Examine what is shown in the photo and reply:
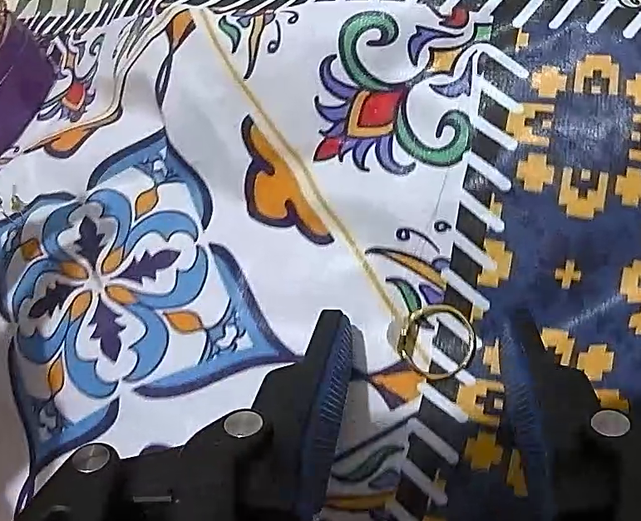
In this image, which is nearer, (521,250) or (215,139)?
(521,250)

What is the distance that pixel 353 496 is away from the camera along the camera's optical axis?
0.353 feet

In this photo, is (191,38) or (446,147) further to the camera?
(191,38)

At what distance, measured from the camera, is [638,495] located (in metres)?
0.058

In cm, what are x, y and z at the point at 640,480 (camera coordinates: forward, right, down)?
(6.0, 4.5, 3.4)

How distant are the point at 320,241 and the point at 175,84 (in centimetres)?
6.8

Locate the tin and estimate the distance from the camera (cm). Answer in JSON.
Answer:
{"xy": [10, 74], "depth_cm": 17.4}

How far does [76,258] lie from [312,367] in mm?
92

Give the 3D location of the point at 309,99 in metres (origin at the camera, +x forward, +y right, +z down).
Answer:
(0.136, -0.004, -0.044)

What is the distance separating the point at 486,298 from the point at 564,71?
61 millimetres

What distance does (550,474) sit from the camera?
0.226 feet

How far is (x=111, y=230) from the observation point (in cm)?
15.4

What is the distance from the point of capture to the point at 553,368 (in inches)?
3.60

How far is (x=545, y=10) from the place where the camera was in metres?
0.117

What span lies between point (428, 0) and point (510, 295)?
0.081 m

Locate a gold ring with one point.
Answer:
(437, 340)

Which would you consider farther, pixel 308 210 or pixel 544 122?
pixel 308 210

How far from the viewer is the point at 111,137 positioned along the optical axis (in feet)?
0.549

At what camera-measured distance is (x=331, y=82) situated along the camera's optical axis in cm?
13.4
